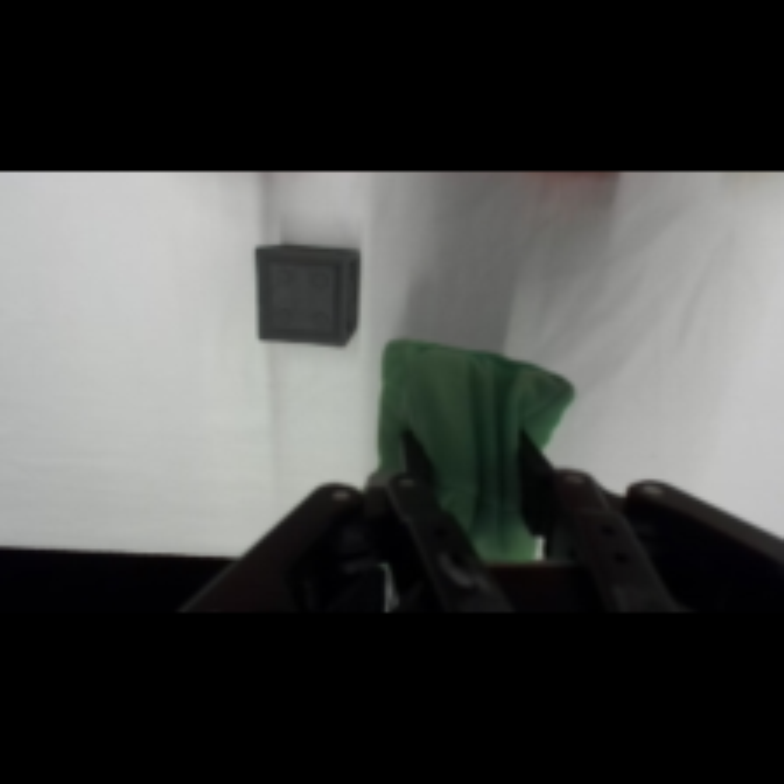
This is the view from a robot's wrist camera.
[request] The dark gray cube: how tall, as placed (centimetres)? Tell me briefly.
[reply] It's 4.9 centimetres tall.
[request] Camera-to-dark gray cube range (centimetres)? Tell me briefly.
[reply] Roughly 25.8 centimetres from the viewpoint.
